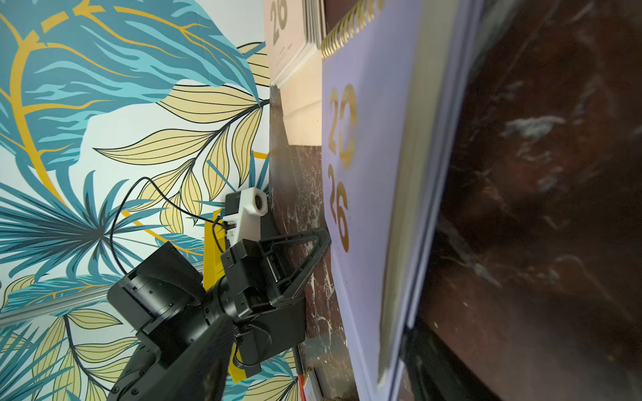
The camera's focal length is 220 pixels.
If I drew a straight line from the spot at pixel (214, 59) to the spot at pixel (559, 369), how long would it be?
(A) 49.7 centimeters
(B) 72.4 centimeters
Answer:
A
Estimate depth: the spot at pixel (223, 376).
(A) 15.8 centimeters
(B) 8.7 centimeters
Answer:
B
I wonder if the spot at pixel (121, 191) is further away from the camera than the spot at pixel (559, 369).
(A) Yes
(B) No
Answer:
A
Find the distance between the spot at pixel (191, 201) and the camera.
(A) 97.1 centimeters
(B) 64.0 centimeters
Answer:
B
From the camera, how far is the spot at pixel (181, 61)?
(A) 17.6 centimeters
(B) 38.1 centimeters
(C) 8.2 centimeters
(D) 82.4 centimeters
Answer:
B
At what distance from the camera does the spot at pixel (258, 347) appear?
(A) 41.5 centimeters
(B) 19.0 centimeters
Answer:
A
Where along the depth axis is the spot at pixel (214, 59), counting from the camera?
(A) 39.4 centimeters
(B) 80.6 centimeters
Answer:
A
